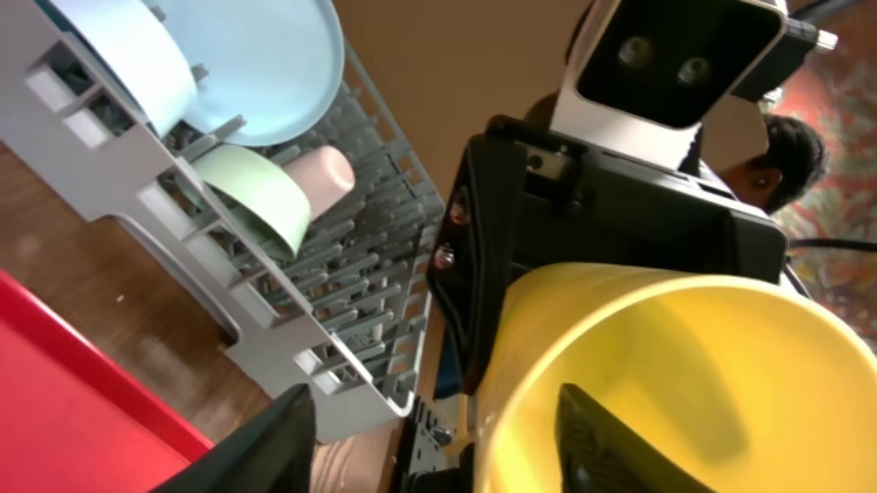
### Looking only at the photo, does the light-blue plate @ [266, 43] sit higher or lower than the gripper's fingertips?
higher

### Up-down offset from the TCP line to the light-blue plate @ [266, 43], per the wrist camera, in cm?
6.2 up

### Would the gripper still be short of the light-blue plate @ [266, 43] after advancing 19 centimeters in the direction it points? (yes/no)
yes

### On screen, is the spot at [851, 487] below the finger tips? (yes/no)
yes

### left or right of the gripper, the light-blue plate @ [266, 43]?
left

